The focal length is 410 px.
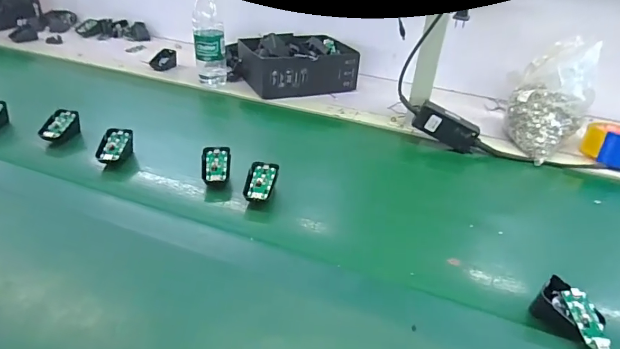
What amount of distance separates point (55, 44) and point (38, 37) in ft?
0.270

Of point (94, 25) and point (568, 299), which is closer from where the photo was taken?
point (568, 299)

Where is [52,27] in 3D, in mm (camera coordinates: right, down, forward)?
(-792, -454, 1249)

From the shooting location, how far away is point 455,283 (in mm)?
492

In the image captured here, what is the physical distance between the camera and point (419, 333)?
1.394 feet

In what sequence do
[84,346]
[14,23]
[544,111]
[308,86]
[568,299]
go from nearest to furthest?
1. [84,346]
2. [568,299]
3. [544,111]
4. [308,86]
5. [14,23]

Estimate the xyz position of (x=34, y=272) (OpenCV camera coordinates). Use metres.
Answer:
(-0.314, 0.112, 0.462)

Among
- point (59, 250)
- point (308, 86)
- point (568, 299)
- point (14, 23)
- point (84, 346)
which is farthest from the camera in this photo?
point (14, 23)

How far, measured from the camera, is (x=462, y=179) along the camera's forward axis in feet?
2.569

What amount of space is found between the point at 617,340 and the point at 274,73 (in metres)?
0.722

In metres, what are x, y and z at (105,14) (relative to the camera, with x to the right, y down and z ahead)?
(-0.643, -0.505, 1.276)

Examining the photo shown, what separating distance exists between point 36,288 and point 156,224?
0.151 meters

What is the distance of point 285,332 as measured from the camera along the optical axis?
43.3 centimetres

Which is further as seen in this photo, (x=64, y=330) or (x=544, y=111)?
(x=544, y=111)

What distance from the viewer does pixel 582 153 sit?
771mm

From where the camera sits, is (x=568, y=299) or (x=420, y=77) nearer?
(x=568, y=299)

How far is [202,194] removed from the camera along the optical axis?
62.1 centimetres

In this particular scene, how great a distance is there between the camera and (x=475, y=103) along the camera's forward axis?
97.5cm

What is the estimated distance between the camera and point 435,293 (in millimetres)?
472

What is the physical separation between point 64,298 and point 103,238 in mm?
101

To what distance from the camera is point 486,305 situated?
465mm

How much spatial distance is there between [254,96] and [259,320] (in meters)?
0.580

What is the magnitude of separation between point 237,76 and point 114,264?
624 mm
